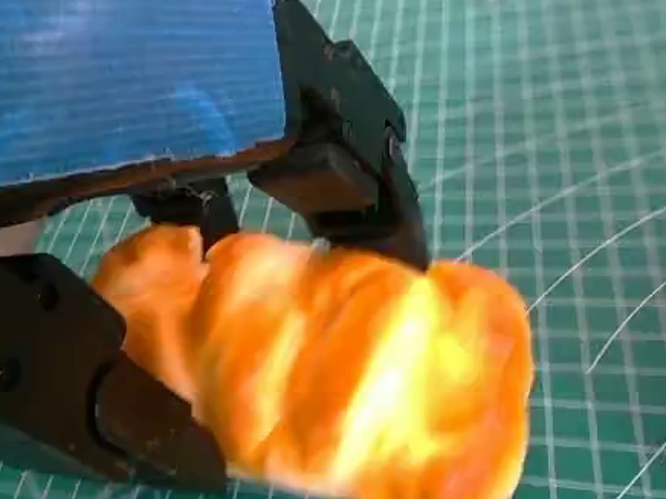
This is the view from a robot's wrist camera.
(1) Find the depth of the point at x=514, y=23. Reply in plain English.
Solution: The distance between the lens and the point at x=514, y=23 is 25 cm.
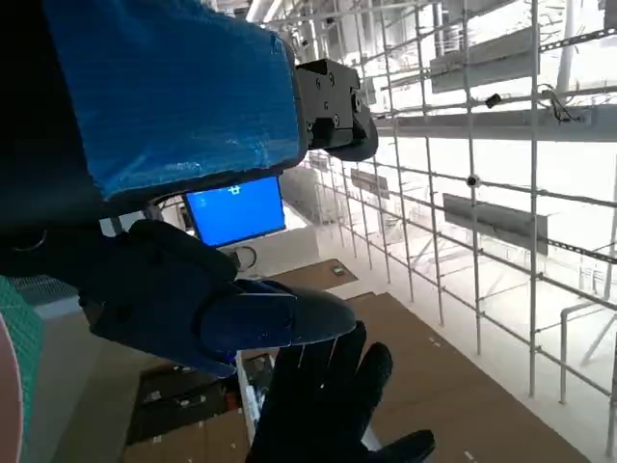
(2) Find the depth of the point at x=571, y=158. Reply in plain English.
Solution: The distance between the lens and the point at x=571, y=158 is 216 cm.
